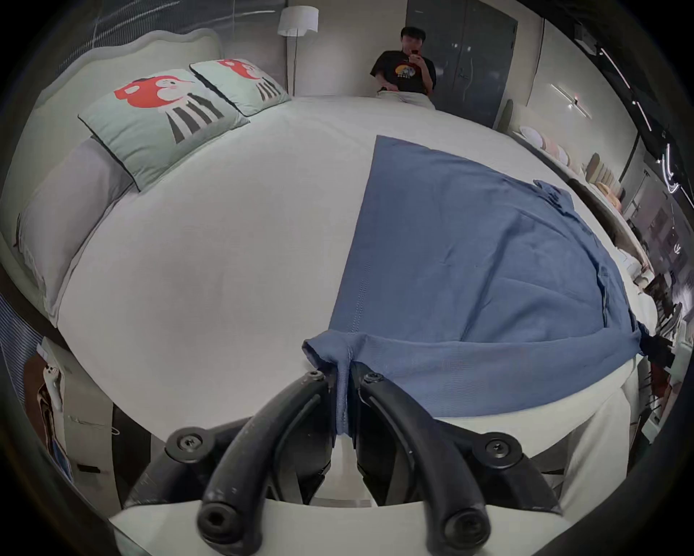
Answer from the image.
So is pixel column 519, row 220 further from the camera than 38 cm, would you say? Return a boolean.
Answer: false
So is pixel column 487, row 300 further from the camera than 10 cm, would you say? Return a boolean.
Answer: true
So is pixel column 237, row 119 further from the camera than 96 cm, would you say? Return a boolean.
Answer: false
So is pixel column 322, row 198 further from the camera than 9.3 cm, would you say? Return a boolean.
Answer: true
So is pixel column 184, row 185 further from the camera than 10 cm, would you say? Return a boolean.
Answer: true
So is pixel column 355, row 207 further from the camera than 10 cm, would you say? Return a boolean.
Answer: true
